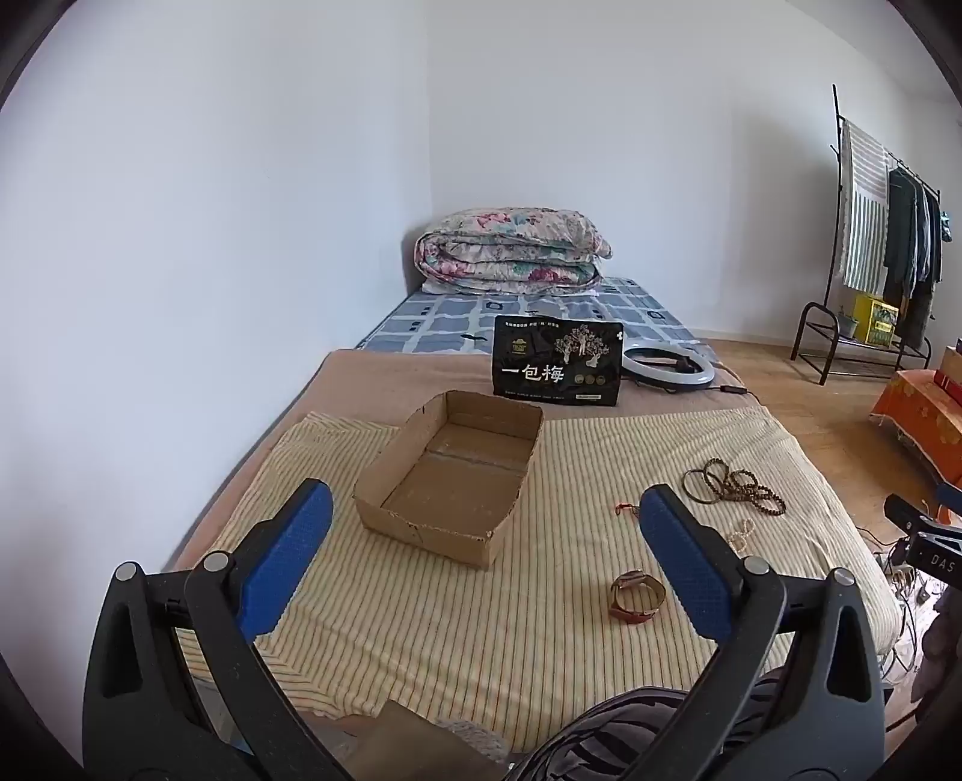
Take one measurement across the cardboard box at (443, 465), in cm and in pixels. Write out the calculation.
True size ≈ 18.1 cm
Opposite edges: (387, 446), (519, 491)
Size in the image = √((519 - 387)² + (491 - 446)²) = 139 px
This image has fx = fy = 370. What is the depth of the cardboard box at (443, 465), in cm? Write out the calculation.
Distance from the camera = focal length · true size / size in the image = 370 · 18.1 / 139 = 48.2 cm
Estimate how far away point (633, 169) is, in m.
1.520
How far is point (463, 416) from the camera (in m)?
0.592
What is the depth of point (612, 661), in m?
0.255
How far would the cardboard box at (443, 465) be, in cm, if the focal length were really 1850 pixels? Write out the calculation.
Distance from the camera = focal length · true size / size in the image = 1850 · 18.1 / 139 = 240.9 cm
